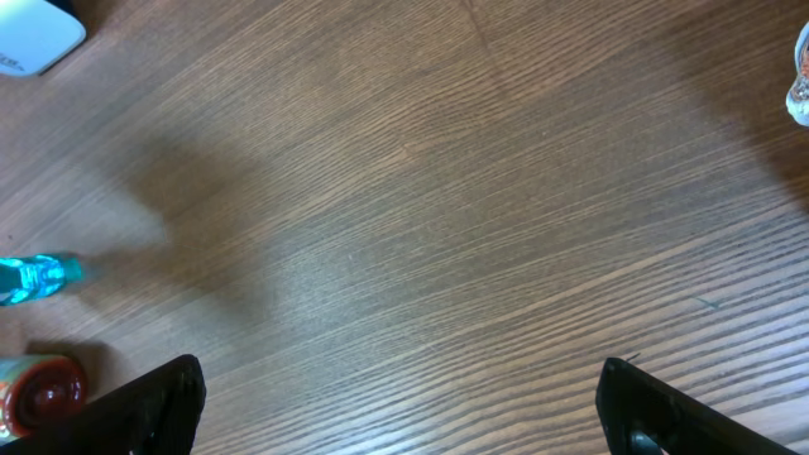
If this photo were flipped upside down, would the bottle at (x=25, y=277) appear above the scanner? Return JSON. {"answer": "yes"}
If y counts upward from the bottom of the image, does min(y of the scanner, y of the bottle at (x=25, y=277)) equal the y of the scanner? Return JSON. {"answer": "no"}
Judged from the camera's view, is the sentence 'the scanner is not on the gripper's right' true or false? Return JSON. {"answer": "true"}
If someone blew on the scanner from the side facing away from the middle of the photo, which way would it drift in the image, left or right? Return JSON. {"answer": "right"}
